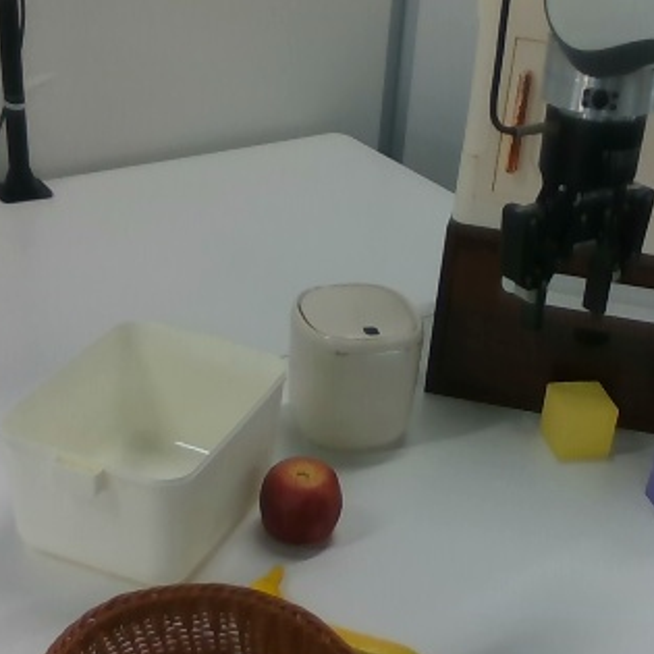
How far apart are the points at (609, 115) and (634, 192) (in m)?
0.101
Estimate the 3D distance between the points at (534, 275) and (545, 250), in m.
0.021
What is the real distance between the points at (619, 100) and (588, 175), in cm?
5.9
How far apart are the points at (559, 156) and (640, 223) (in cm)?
11.2
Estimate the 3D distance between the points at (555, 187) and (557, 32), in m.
0.176
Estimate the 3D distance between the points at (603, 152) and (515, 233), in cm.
8.6
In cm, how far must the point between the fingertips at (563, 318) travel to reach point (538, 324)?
3.9
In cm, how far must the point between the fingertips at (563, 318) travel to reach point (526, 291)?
5.3
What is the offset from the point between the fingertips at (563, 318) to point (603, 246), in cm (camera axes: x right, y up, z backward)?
2.8, 5.5, 2.4
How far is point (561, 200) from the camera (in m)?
0.945
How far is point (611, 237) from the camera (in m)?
0.987
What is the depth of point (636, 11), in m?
0.733
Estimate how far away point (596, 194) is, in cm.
96.4
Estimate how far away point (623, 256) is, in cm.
102.2
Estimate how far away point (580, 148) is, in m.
0.918
